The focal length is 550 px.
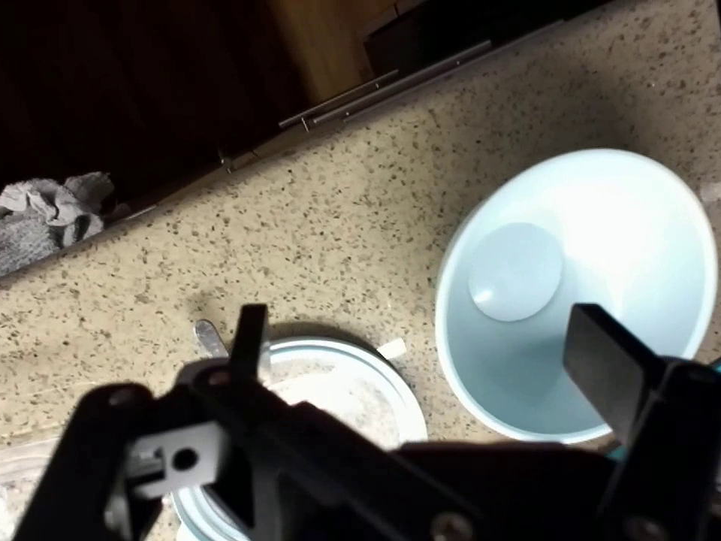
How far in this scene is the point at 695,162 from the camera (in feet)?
1.424

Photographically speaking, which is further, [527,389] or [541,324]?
[541,324]

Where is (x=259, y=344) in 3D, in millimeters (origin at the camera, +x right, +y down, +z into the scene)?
(-24, 18, 130)

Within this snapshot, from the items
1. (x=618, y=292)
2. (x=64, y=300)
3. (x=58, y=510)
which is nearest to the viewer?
(x=58, y=510)

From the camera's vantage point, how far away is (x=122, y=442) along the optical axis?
9.1 cm

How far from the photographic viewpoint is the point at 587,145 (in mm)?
407

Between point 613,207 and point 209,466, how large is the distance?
0.343m

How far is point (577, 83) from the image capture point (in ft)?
1.289

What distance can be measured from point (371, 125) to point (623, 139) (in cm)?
18.9

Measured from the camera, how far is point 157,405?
0.109m

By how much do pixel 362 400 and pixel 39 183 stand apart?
0.295 meters

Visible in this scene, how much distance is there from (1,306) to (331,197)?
0.221m

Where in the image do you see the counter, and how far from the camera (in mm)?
[323,248], 376 mm

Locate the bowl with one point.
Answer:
[511,368]

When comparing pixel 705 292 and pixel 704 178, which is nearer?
pixel 705 292

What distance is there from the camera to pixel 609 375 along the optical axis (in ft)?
0.469

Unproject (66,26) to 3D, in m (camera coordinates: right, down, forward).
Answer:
(-0.575, -0.477, 1.038)

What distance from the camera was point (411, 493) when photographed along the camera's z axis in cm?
7.6

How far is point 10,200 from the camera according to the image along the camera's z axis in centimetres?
41.6
